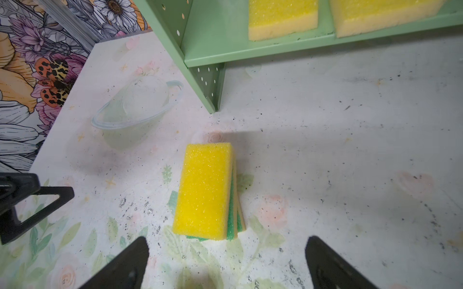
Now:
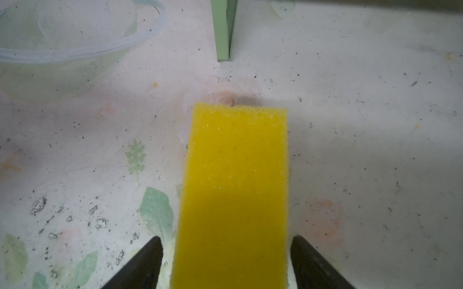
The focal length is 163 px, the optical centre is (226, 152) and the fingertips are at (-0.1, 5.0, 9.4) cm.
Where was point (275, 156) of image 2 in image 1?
[221, 169]
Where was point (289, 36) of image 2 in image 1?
[256, 89]
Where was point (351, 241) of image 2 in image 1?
[292, 222]
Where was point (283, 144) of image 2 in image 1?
[225, 162]
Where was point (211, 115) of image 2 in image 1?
[193, 150]
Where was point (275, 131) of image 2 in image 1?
[222, 155]
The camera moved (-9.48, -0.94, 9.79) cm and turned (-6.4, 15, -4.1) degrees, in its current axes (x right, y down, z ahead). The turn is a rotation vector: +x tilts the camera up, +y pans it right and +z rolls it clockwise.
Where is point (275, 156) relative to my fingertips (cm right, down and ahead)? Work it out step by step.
In image 1: (221, 169)
Lens distortion: small
With the camera's turn undone = (221, 169) rotated by (6.4, -15, 4.1) degrees = (176, 149)
Disparity in x = 176 - 275 = -99 px
Pixels from centre = 176 - 226 = -50 px
Depth = (focal length × move right - pixels from centre × move ahead) / disparity = (163 × (-9.48) - (-50) × 9.79) / (-99) = (-1545.24 - (-489.5)) / (-99) = -1055.74 / (-99) = 10.7 cm
Right of the camera = (x - centre x) × depth / focal length = (275 - 226) × 10.7 / 163 = 3.2 cm
Down from the camera = (y - centre y) × depth / focal length = (156 - 152) × 10.7 / 163 = 0.3 cm
From the fingertips = (right, down, depth) - fingertips = (3.2, 0.3, 10.7) - (-0.1, 5.0, 9.4) = (3.3, -4.7, 1.3) cm
Between the fingers? no
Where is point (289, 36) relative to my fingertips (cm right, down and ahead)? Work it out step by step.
In image 1: (256, 89)
Lens distortion: small
With the camera's turn undone = (256, 89) rotated by (6.4, -15, 4.1) degrees = (219, 69)
Disparity in x = 219 - 289 = -70 px
Pixels from centre = 219 - 226 = -7 px
Depth = (focal length × move right - pixels from centre × move ahead) / disparity = (163 × (-9.48) - (-7) × 9.79) / (-70) = (-1545.24 - (-68.53)) / (-70) = -1476.71 / (-70) = 21.1 cm
Right of the camera ≈ 8.2 cm
Down from the camera ≈ -14.2 cm
From the fingertips = (right, down, depth) - fingertips = (8.2, -14.2, 21.1) - (-0.1, 5.0, 9.4) = (8.3, -19.2, 11.7) cm
Between the fingers? no
